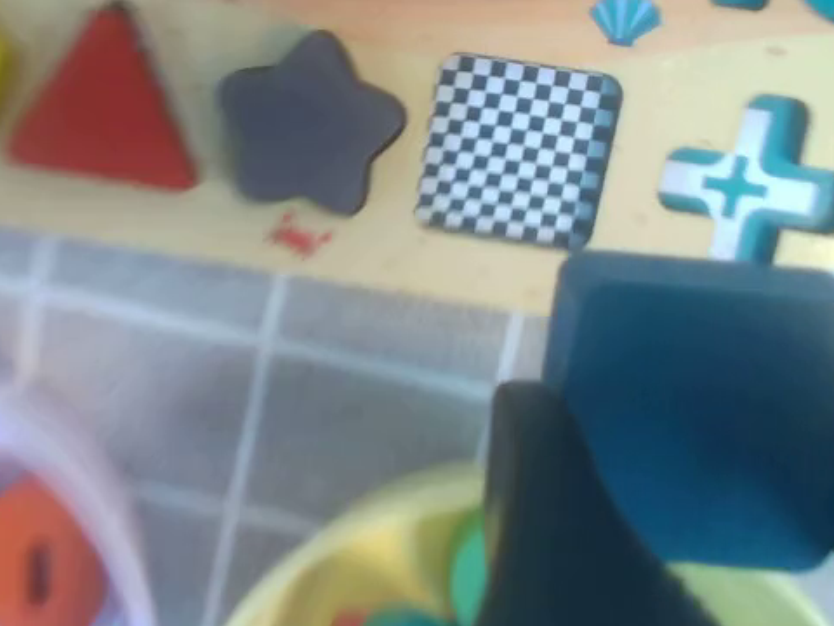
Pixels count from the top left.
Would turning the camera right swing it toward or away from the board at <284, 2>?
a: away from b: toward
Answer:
a
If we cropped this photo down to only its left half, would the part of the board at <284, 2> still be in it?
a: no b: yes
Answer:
b
